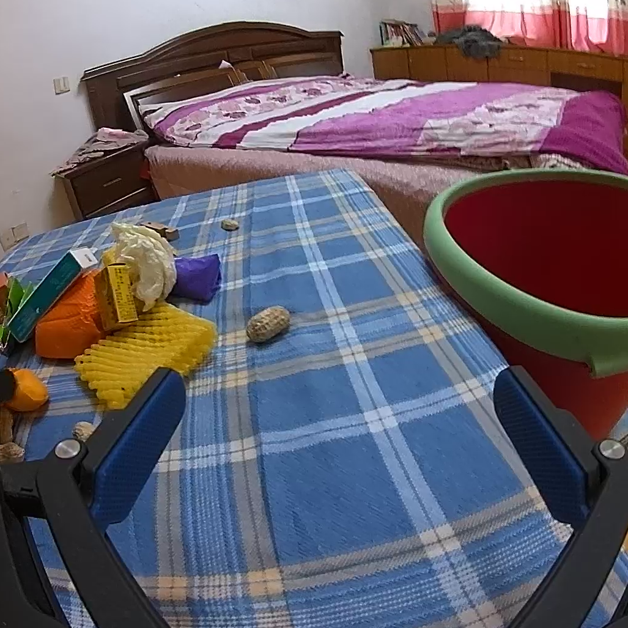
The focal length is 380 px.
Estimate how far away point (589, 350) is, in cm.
17.2
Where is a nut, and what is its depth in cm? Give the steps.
Location: (269, 322)
Endpoints: (247, 335), (288, 312)
Span in pixels = √((288 - 247)² + (335 - 312)²) = 47 px
True span ≈ 2.9 cm
Depth = focal length · true span / span in pixels = 380 · 2.9 / 47 = 23.4 cm
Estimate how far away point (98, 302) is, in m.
0.22
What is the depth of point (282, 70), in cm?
244.1
